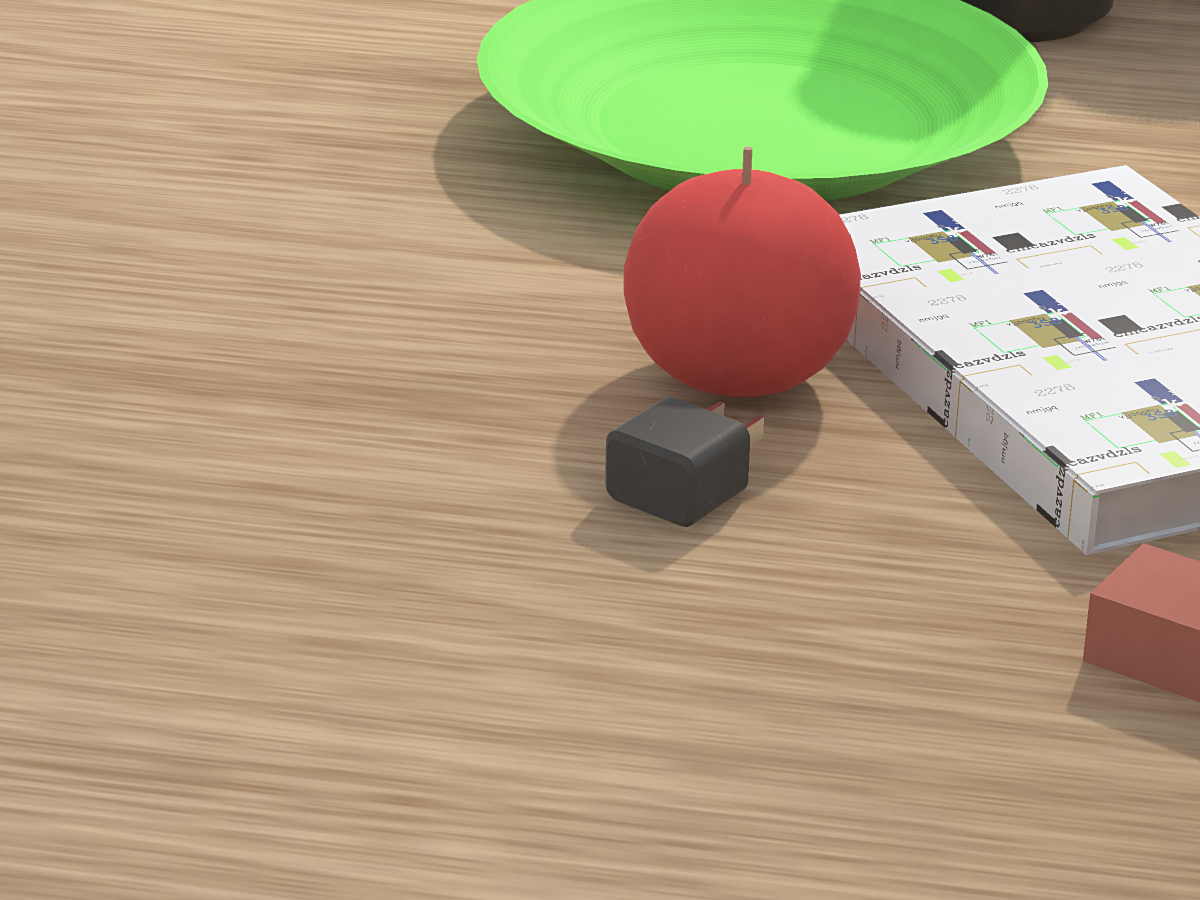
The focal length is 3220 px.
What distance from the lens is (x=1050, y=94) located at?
42.51 inches

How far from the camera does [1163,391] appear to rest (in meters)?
0.85

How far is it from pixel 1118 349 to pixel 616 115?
234mm

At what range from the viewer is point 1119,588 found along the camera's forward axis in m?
0.76

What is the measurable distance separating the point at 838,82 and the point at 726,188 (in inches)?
8.81

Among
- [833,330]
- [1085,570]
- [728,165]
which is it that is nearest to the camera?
[1085,570]

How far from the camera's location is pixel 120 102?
3.469ft

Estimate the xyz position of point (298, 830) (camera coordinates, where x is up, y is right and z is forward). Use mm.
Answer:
(-83, -66, 703)

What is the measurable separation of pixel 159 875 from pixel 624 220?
353 mm

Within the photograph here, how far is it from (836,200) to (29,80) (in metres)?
0.28

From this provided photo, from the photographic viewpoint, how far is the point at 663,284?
855 millimetres

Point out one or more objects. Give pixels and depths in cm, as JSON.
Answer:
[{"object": "book", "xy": [1050, 342], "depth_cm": 87.6}]

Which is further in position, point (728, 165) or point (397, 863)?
point (728, 165)

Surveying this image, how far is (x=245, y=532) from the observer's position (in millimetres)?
815

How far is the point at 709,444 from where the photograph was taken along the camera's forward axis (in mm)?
818

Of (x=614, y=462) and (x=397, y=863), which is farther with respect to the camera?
(x=614, y=462)

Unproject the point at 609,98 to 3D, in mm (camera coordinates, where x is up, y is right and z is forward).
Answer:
(116, 3, 1058)

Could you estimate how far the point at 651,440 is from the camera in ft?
2.69
